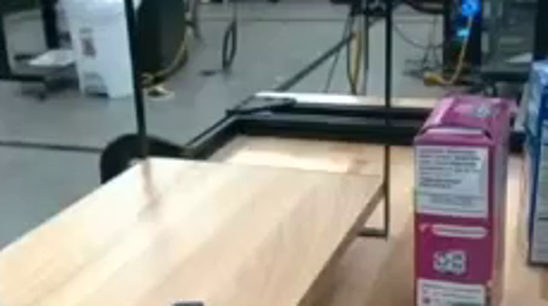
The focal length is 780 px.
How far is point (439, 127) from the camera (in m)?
0.399
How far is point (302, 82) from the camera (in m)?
4.455
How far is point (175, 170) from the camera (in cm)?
59.1
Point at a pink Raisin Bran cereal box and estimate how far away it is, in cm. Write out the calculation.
Location: (460, 142)
Opposite edges: (414, 214), (502, 221)
Apparent size = √((502 − 414)² + (221 − 214)²) = 88 px
Actual size ≈ 4.5 cm
Distance from the camera = focal length × actual size ÷ apparent size = 780 × 4.5 ÷ 88 = 39.9 cm
